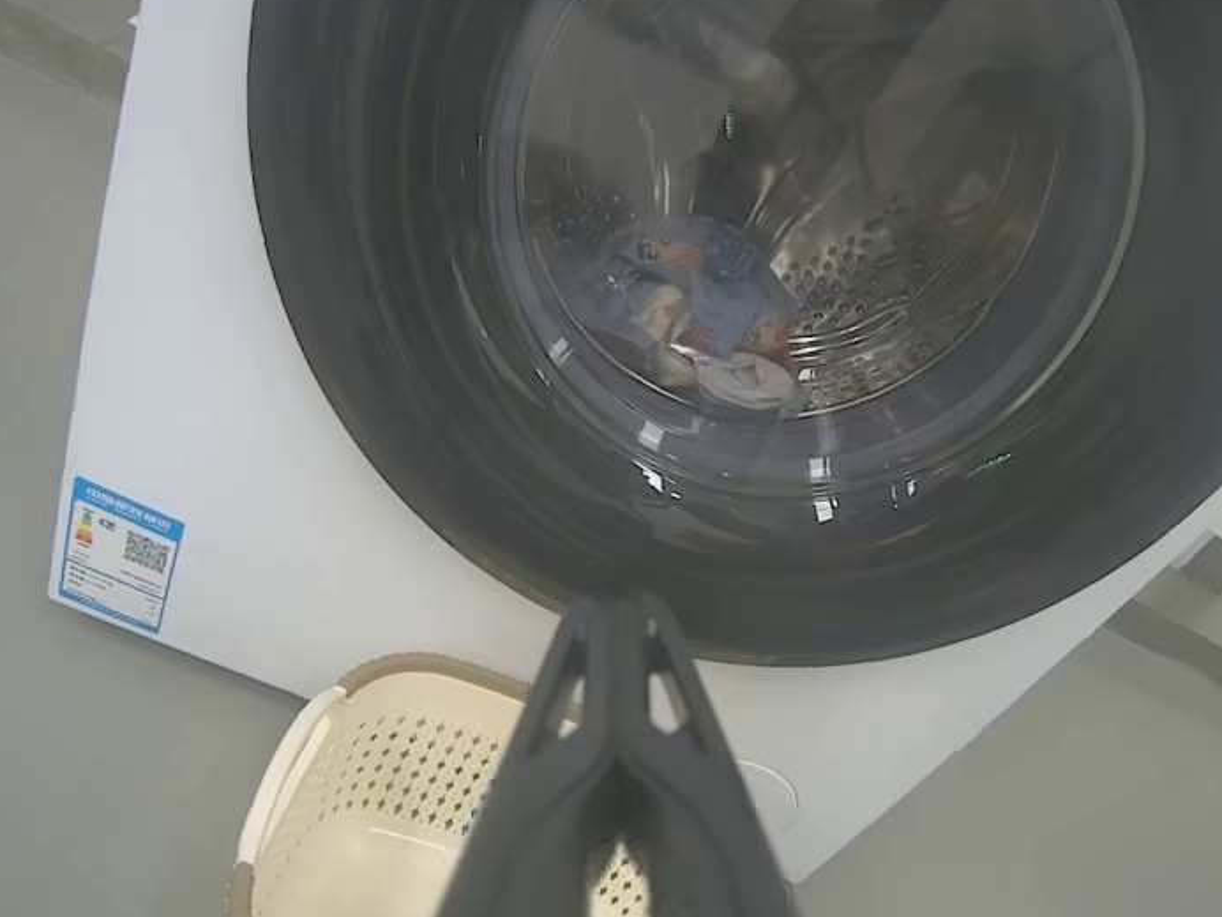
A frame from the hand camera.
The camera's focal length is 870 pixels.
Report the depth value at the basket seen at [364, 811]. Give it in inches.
22.7 inches
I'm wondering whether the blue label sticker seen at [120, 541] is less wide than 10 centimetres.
yes
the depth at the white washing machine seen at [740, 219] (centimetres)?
47.4 centimetres
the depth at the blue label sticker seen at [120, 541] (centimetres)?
52.8 centimetres
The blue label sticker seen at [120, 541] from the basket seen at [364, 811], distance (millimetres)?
232 millimetres
